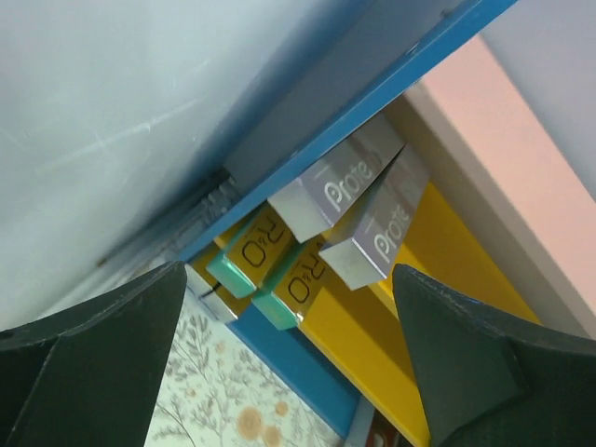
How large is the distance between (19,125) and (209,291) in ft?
1.262

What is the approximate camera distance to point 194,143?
0.990 feet

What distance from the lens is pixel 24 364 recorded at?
2.41 inches

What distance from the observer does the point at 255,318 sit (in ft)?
1.778

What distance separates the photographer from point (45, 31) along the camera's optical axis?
3.47 inches

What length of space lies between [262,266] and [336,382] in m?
0.318

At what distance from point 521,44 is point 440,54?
206 mm

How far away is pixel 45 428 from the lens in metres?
0.070

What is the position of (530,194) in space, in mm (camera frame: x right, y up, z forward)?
(168, 23, 254)

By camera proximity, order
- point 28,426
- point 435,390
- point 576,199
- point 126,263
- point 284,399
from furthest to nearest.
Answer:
point 284,399 → point 126,263 → point 576,199 → point 435,390 → point 28,426

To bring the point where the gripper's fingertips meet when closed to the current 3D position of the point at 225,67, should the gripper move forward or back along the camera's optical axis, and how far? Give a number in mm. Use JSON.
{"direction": "forward", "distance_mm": 48}

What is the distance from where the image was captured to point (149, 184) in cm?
30.8

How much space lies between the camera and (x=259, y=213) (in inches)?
15.47

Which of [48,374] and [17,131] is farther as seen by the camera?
[17,131]

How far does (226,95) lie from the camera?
24.8 centimetres

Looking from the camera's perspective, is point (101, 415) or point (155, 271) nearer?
point (101, 415)

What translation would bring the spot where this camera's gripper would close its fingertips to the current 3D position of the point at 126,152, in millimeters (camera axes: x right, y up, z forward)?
(-88, 59, 49)

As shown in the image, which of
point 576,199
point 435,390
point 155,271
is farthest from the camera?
point 576,199

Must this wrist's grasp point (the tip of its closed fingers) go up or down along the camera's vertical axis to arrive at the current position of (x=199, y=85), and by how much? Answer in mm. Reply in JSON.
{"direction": "up", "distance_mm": 93}

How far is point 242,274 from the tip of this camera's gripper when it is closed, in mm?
210

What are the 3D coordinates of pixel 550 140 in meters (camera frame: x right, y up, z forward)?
(0.258, 0.086, 0.358)

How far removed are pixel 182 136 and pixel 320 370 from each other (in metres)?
0.450

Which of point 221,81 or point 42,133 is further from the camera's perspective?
point 221,81

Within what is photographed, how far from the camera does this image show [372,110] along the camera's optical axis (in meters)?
0.235

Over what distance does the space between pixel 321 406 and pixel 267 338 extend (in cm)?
13.6

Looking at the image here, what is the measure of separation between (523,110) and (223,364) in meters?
0.457

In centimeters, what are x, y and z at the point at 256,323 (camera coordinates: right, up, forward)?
(-5.0, -14.3, 54.1)
